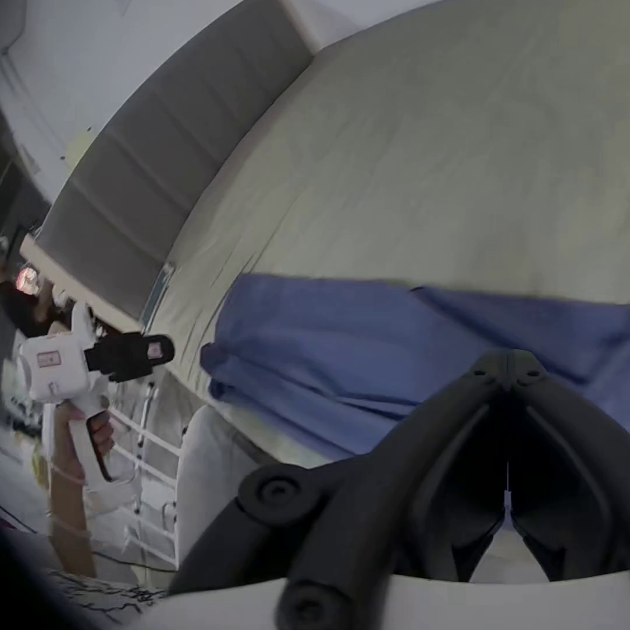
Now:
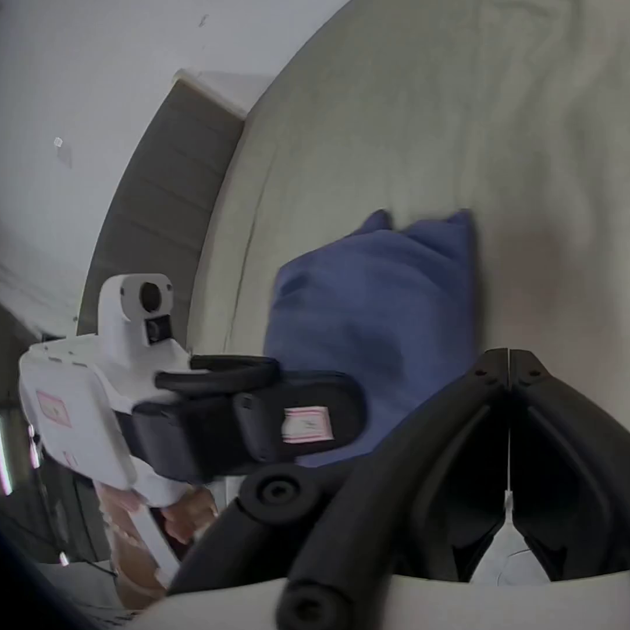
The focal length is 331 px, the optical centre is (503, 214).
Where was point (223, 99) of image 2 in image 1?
[301, 24]
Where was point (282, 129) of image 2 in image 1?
[367, 92]
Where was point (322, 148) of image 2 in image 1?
[425, 145]
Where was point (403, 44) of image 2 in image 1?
[550, 80]
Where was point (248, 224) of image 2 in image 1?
[295, 176]
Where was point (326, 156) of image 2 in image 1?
[429, 158]
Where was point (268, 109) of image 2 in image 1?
[350, 60]
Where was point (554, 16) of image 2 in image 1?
out of view
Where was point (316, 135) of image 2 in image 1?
[417, 125]
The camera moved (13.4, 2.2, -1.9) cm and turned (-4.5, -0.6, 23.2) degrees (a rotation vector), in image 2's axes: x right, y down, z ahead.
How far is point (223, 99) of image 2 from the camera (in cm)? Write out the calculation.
In image 1: (301, 24)
Lens distortion: too large to triangulate
Depth by eye ~ 98.5 cm
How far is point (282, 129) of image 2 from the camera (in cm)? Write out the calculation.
In image 1: (367, 92)
Lens distortion: too large to triangulate
Depth by eye ~ 61.3 cm
